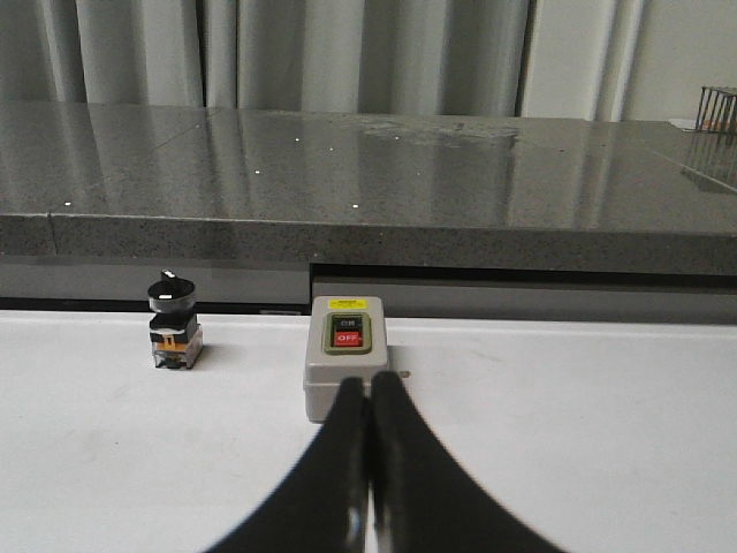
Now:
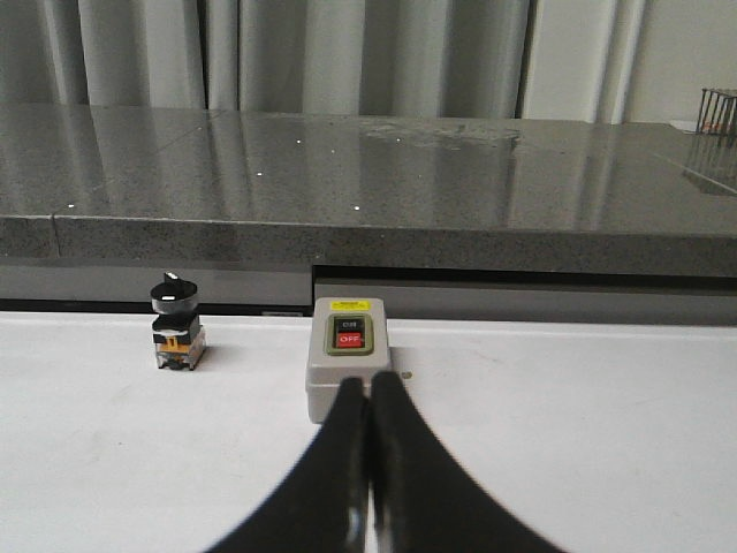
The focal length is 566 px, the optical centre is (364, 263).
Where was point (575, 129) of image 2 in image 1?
[574, 127]
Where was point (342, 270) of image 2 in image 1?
[340, 268]
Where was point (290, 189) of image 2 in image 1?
[288, 187]
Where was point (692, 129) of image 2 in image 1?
[692, 127]
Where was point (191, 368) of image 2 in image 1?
[189, 367]
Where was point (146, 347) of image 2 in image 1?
[143, 346]
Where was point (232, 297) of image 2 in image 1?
[229, 296]
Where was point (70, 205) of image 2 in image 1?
[67, 203]
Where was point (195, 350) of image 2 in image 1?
[192, 349]
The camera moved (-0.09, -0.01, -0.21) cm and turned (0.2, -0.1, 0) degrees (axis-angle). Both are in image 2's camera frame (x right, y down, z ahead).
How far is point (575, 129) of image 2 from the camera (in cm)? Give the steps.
Match in image 1: (574, 127)
Lens distortion: small
With the camera's turn undone = (574, 127) rotated by (-0.2, 0.1, 0) degrees = (575, 129)
Parallax in x = 575 - 575 = 0 px, too small to triangulate
Depth: about 99.8 cm
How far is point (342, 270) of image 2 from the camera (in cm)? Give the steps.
Match in image 1: (340, 268)
Lens distortion: small
With the camera's turn undone = (340, 268) rotated by (-0.2, 0.1, 0) degrees = (341, 270)
Parallax in x = 341 - 342 = -1 px, too small to triangulate
Depth: about 54.3 cm
